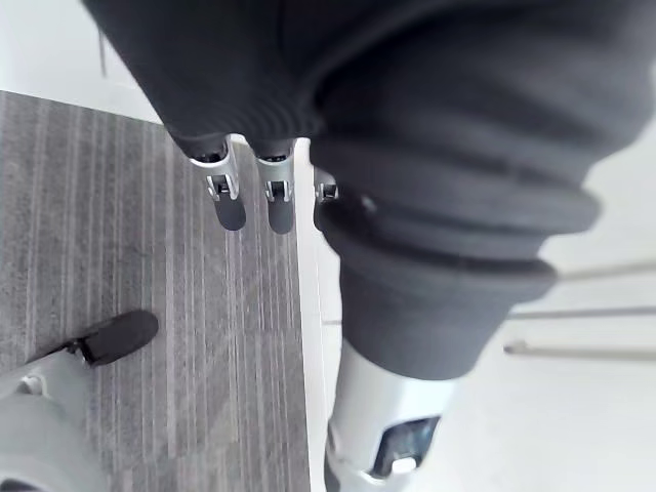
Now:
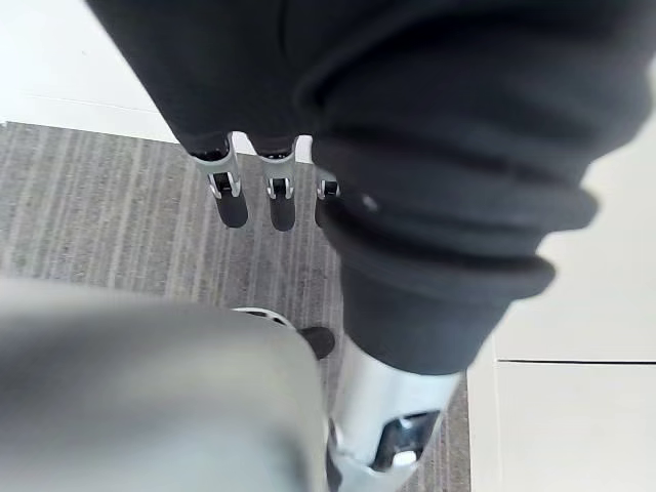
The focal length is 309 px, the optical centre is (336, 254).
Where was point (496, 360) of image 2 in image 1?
[321, 321]
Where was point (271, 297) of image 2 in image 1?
[64, 284]
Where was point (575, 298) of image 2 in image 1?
hidden
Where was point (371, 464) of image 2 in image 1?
moved
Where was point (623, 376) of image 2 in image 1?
hidden
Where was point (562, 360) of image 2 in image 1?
hidden
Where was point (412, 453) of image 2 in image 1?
on the gripper
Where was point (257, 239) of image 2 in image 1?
[35, 211]
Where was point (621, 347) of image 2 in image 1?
hidden
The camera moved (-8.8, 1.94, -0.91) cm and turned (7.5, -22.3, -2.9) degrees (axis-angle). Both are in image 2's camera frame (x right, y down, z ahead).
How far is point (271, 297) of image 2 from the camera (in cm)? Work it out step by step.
Same point in image 1: (64, 284)
Lens distortion: small
Without the rotation = (64, 284) rotated by (-7.5, 22.3, 2.9) degrees = (225, 307)
Shift in x = 225 - 271 = -46 px
Pixels from centre = 225 - 336 = -111 px
Depth = (focal length × move right - pixels from centre × move ahead) / shift = (309 × (-8.8) - (-111) × (-0.91)) / (-46) = (-2719.2 - 101.01) / (-46) = -2820.21 / (-46) = 61.3 cm
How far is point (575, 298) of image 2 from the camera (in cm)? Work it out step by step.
Same point in image 1: hidden, so can't triangulate
Depth ≈ 39.5 cm
